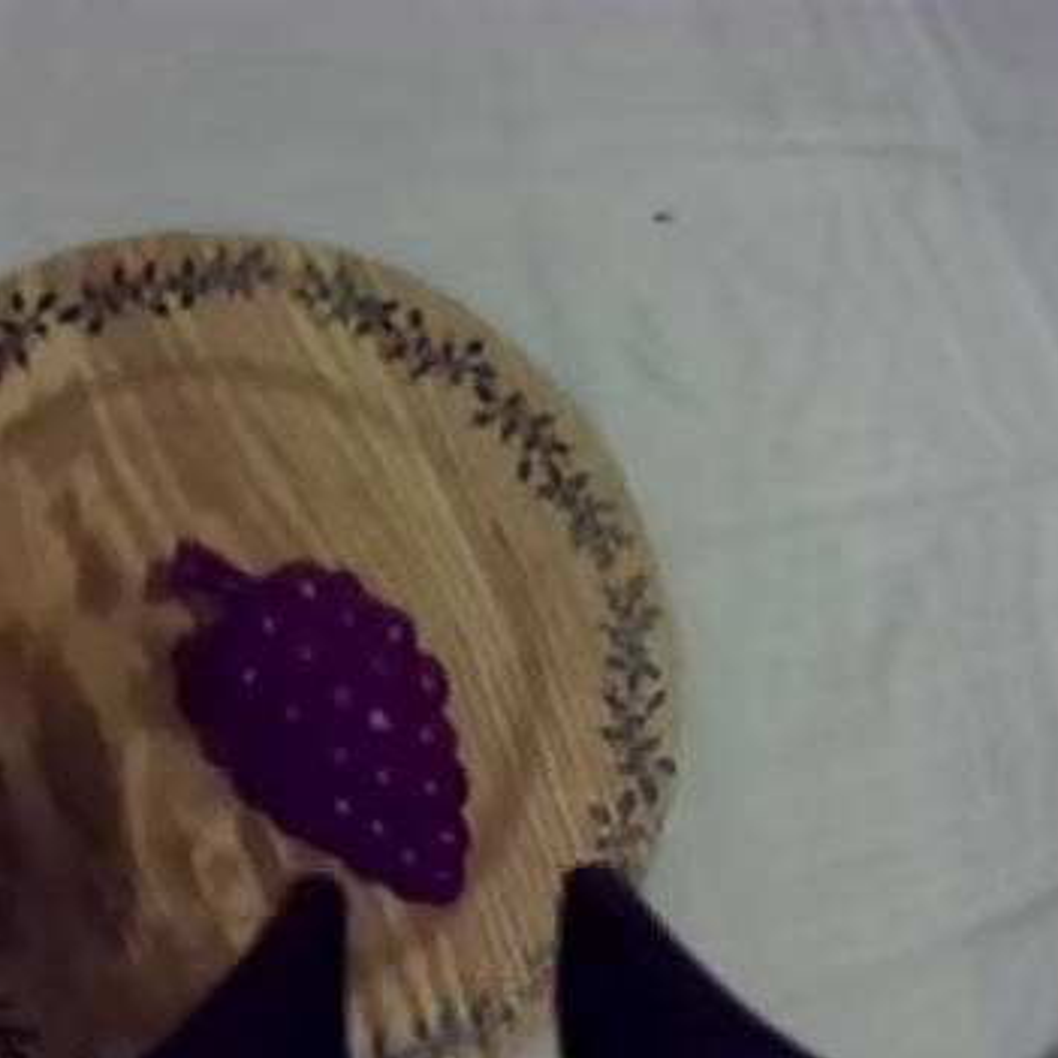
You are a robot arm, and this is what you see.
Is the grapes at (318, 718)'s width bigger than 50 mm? Yep.
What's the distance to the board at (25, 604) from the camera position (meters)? 0.392 m, roughly.
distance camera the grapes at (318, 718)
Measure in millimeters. 373 mm from the camera.
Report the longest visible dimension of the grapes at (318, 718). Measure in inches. Best guess, 5.3 in.
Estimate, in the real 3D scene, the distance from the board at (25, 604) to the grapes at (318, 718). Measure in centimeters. It comes to 11.3 cm.
